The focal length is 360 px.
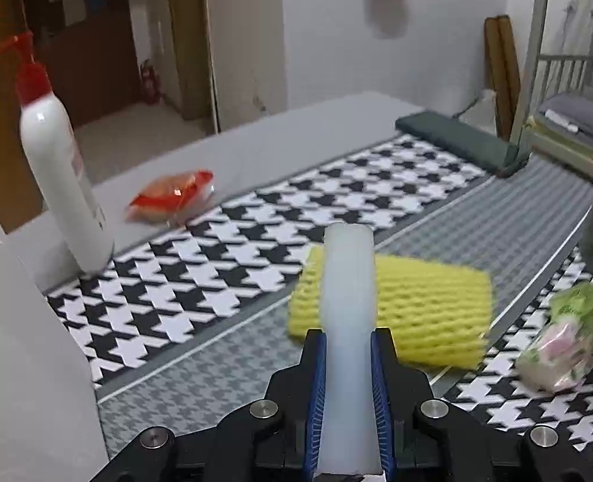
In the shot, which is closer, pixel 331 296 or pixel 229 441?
pixel 229 441

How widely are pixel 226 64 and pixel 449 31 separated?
116.2cm

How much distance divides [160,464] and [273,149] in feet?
1.23

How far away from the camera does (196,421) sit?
0.570ft

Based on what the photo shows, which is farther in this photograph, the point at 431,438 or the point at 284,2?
the point at 284,2

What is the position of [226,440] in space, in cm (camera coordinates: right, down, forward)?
(-1.6, 4.3, 6.9)

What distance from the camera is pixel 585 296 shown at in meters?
0.16

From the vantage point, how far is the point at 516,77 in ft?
5.82

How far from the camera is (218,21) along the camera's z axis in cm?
154.5

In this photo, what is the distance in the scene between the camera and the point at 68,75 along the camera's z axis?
8.802 ft

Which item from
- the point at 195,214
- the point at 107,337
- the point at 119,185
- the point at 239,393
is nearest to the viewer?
the point at 239,393

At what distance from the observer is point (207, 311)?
9.21 inches

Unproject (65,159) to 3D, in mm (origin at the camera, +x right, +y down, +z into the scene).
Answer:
(-169, -58, 217)

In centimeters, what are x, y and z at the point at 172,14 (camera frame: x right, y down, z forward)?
(-94.0, -159.8, 210.3)

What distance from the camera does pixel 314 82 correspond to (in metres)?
1.32

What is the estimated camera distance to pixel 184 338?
0.22 metres

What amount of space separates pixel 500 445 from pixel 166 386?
0.599ft

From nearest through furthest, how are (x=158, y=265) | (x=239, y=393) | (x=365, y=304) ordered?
(x=365, y=304)
(x=239, y=393)
(x=158, y=265)

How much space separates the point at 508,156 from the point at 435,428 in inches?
14.58

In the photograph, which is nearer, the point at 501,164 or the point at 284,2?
the point at 501,164

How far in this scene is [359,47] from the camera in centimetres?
132.5

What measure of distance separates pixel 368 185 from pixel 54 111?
278 millimetres

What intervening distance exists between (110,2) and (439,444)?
381.7 centimetres
